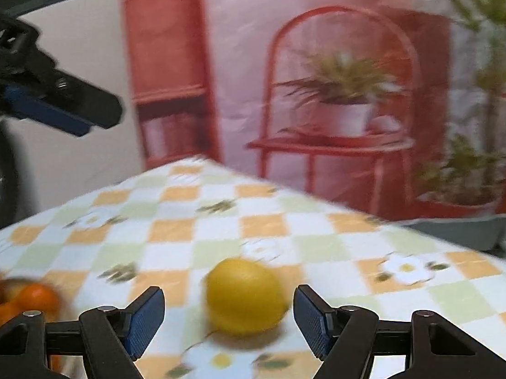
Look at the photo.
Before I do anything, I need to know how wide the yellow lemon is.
Close to 5.9 centimeters.
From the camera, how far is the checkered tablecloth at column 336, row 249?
About 34.5 centimeters from the camera.
